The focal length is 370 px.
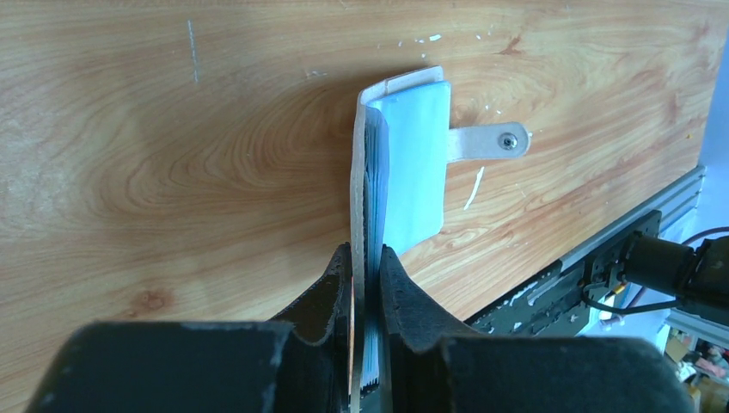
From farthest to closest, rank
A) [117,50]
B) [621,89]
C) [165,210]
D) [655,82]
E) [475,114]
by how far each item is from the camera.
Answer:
1. [655,82]
2. [621,89]
3. [475,114]
4. [165,210]
5. [117,50]

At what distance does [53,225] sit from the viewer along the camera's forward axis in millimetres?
131

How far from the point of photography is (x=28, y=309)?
0.133m

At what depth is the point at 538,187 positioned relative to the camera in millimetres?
319

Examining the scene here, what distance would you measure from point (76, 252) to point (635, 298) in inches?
24.47

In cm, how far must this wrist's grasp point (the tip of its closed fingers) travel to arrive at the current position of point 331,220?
5.7

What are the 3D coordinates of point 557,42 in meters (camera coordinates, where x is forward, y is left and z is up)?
(0.284, -0.144, 0.129)

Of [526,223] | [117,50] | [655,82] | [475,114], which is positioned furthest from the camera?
[655,82]

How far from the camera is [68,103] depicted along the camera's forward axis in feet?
0.412

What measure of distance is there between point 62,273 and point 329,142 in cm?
12.2

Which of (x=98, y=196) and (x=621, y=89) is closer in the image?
(x=98, y=196)

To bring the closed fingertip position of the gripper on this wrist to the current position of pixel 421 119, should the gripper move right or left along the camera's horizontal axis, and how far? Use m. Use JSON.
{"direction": "right", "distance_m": 0.026}

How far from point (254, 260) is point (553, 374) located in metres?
0.166

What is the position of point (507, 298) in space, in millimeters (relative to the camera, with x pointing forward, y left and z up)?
(338, -124, -80)

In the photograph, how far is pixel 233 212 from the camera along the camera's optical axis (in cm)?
16.9

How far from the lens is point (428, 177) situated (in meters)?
0.196

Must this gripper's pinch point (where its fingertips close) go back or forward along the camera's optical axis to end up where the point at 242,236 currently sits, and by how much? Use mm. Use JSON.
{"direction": "forward", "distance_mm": 25}

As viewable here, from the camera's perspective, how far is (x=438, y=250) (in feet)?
0.854

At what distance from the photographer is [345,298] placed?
0.305 feet

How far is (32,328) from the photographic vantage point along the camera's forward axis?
0.443ft

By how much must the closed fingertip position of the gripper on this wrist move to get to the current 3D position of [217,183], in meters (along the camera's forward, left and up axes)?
(0.012, 0.066, 0.029)

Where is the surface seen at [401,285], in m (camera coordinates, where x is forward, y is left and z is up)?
(0.102, -0.008, -0.021)

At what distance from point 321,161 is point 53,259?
115 mm

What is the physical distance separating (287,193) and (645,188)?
0.494m

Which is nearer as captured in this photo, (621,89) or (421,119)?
(421,119)

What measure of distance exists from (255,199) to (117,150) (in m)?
0.057

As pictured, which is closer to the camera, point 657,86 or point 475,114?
point 475,114
